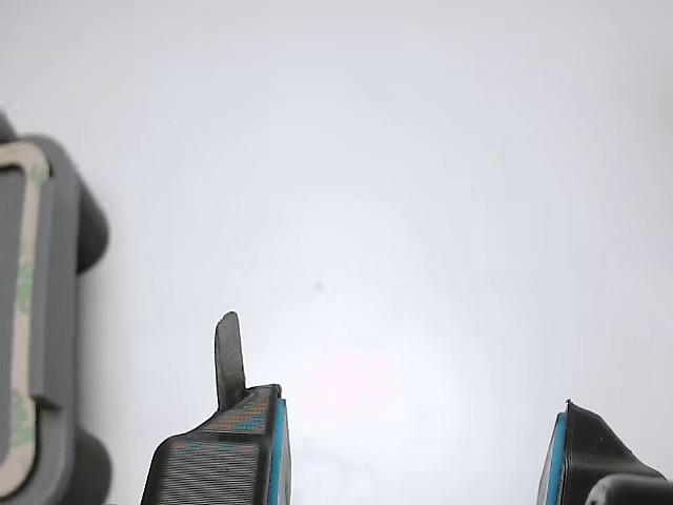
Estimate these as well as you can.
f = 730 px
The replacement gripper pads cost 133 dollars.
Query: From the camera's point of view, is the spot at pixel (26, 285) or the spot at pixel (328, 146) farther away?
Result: spot at pixel (328, 146)
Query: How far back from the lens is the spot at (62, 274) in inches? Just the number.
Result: 10.1
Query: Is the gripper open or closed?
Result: The gripper is open.
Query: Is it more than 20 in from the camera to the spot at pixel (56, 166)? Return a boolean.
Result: False
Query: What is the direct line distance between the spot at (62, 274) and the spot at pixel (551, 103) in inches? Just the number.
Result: 9.8
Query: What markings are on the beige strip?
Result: The beige strip has green markings on it.
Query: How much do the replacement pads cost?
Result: The replacement pads cost 133 dollars.
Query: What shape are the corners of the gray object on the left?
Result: Rounded
